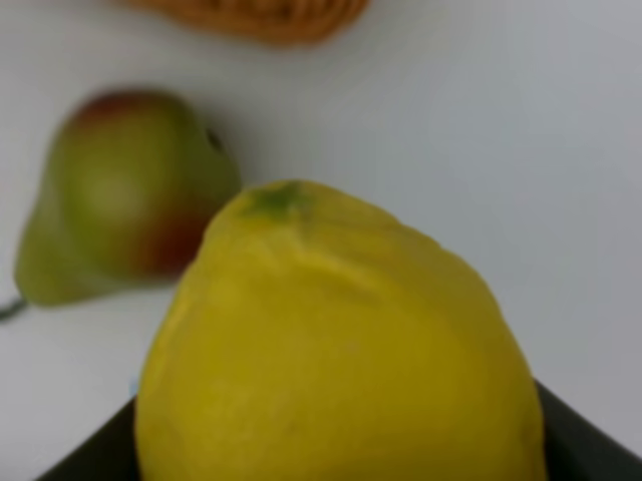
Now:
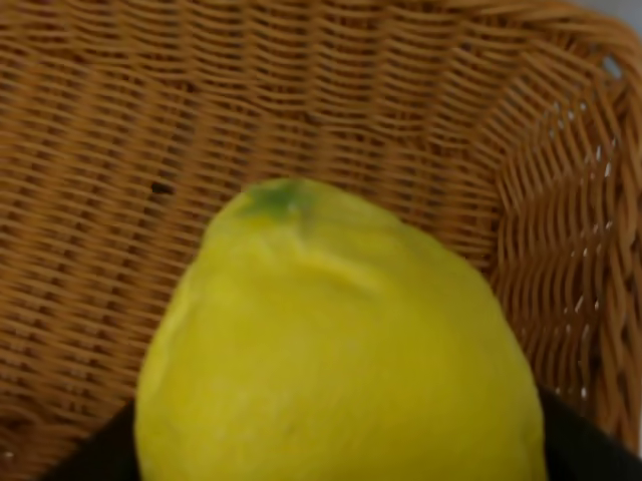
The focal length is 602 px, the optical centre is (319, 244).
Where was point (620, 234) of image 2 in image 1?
out of view
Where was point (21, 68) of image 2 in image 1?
out of view
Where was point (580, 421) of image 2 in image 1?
on the gripper
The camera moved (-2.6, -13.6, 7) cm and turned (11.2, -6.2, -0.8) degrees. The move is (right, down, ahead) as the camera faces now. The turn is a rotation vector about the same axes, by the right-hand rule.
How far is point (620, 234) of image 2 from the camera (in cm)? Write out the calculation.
Match in image 1: out of view, so can't triangulate
Estimated depth ~ 18.1 cm
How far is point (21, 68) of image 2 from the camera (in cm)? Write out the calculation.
Match in image 1: out of view, so can't triangulate
Estimated depth ~ 25.3 cm
